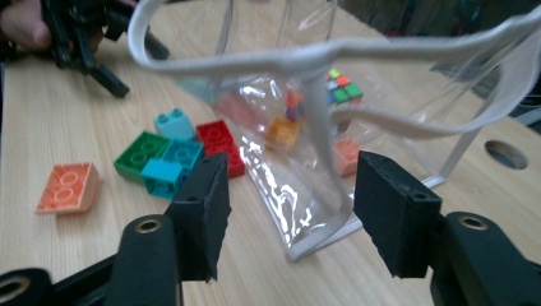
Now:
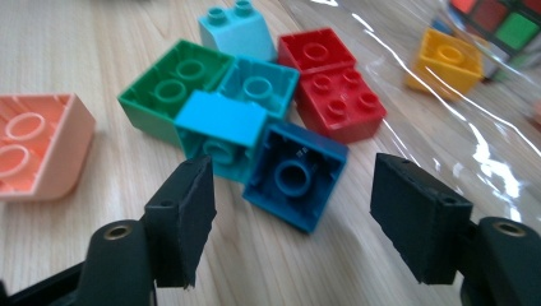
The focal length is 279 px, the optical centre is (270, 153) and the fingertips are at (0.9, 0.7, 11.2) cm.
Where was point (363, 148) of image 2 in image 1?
[237, 181]
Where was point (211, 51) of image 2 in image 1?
[159, 136]
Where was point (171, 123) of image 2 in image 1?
[139, 174]
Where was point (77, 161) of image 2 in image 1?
[92, 194]
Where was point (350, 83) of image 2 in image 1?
[228, 149]
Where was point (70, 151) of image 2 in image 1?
[90, 189]
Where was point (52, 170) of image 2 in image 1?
[84, 197]
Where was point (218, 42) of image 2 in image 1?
[163, 131]
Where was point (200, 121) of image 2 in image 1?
[152, 172]
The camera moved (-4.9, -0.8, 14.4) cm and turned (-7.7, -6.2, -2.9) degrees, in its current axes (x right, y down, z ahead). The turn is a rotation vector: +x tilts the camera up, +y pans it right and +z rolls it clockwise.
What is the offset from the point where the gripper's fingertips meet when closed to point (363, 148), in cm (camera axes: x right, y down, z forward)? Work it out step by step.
Match in image 1: (237, 181)
Lens distortion: small
Corrected for the turn = (237, 181) rotated by (7.7, 6.2, 2.9) degrees = (267, 142)
Parallax in x = 267 - 363 = -96 px
Pixels from centre = 267 - 270 = -3 px
Depth = (focal length * move right - pixels from centre * move ahead) / parallax = (279 * (-4.9) - (-3) * 14.4) / (-96) = (-1367.1 - (-43.2)) / (-96) = -1323.9 / (-96) = 13.8 cm
Right of the camera = (x - centre x) * depth / focal length = (363 - 270) * 13.8 / 279 = 4.6 cm
Down from the camera = (y - centre y) * depth / focal length = (148 - 153) * 13.8 / 279 = -0.2 cm
From the fingertips = (right, down, depth) - fingertips = (4.6, -0.2, 13.8) - (0.9, 0.7, 11.2) = (3.7, -0.9, 2.6) cm
Between the fingers? no
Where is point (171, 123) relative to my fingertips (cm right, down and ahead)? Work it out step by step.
Match in image 1: (139, 174)
Lens distortion: small
Corrected for the turn = (139, 174) rotated by (7.7, 6.2, 2.9) degrees = (174, 131)
Parallax in y = 131 - 123 = 8 px, too small to triangulate
Estimated depth ≈ 11.3 cm
Right of the camera = (x - centre x) * depth / focal length = (171 - 270) * 11.3 / 279 = -4.0 cm
Down from the camera = (y - centre y) * depth / focal length = (123 - 153) * 11.3 / 279 = -1.2 cm
From the fingertips = (right, down, depth) - fingertips = (-4.0, -1.2, 11.3) - (0.9, 0.7, 11.2) = (-4.9, -1.9, 0.1) cm
Between the fingers? maybe
